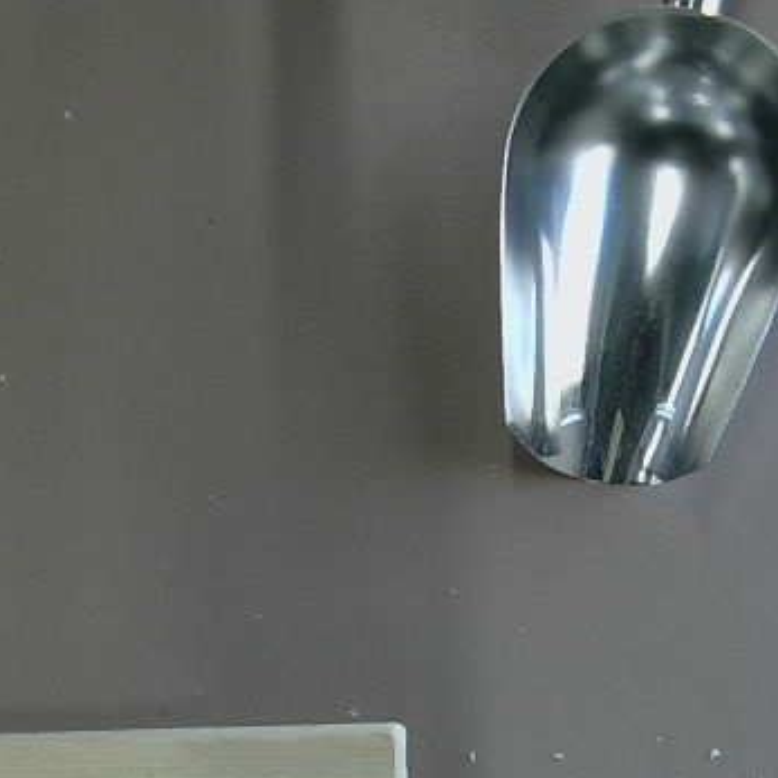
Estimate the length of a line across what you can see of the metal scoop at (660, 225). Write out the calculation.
Real size: about 14.8 cm
Edges: (660, 5), (660, 483)
Apparent size = 483 - 5 = 478 px
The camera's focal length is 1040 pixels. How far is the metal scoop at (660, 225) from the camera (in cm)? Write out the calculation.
Depth = focal length * real size / apparent size = 1040 * 14.8 / 478 = 32.2 cm
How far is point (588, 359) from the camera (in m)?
0.340
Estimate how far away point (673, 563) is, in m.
0.352
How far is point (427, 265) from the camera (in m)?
0.362
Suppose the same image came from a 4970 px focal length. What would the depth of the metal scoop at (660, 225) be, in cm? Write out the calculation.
Depth = focal length * real size / apparent size = 4970 * 14.8 / 478 = 153.9 cm
